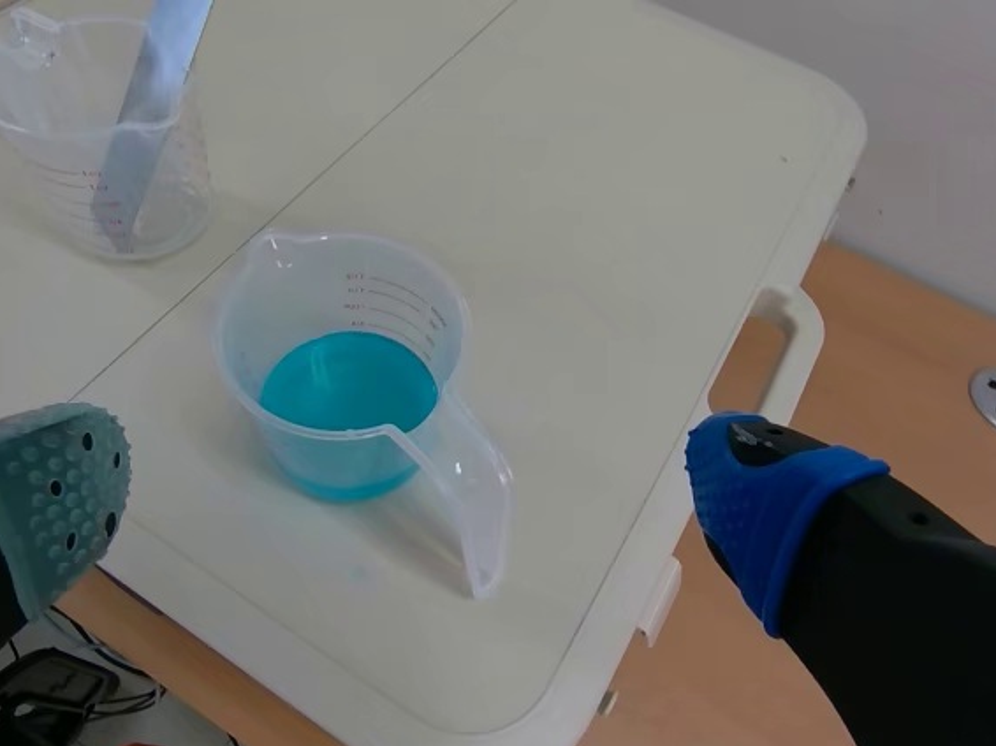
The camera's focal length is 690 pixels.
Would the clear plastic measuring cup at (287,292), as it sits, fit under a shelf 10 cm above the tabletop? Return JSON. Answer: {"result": true}
